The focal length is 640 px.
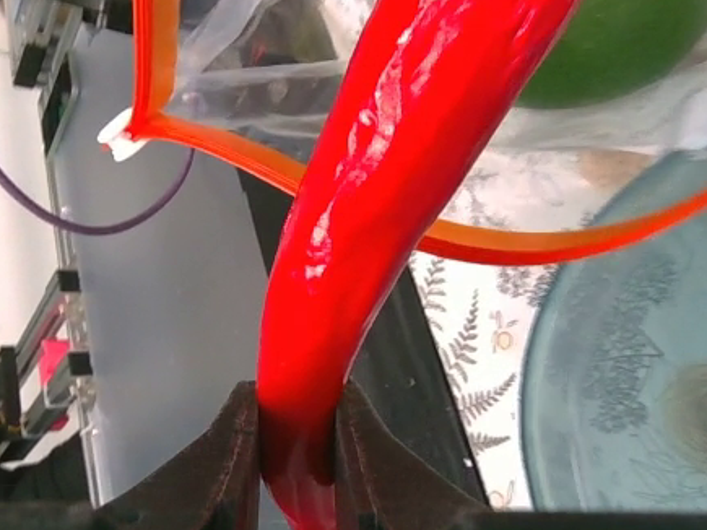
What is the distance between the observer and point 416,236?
11.0 centimetres

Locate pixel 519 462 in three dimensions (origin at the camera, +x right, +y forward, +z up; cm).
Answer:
(7.3, 28.0, -8.7)

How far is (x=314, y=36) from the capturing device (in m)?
0.360

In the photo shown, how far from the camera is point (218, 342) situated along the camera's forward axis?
490mm

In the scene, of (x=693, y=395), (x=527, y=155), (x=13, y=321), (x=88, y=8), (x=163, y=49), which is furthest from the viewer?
(x=13, y=321)

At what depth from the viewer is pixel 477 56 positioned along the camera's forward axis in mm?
96

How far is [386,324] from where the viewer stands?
0.348 m

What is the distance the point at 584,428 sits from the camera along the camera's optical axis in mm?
258

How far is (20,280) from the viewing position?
7.080 ft

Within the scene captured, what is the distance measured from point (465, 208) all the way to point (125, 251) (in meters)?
0.442

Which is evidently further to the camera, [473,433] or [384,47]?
[473,433]

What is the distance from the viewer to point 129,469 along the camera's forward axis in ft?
2.057

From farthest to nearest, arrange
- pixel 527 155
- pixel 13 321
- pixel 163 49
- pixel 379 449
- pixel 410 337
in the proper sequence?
1. pixel 13 321
2. pixel 410 337
3. pixel 527 155
4. pixel 163 49
5. pixel 379 449

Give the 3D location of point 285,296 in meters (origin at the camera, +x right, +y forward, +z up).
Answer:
(-0.012, 0.114, -0.006)

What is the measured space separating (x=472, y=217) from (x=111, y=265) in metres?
0.490

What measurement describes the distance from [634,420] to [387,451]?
0.179 metres

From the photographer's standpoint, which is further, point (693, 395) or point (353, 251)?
point (693, 395)

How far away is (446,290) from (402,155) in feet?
0.724

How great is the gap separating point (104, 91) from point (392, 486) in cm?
72.0

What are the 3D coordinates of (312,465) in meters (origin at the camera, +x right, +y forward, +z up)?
(-0.008, 0.129, -0.041)

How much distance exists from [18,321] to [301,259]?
7.558ft

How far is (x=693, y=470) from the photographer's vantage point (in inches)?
8.90

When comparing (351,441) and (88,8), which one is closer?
(351,441)
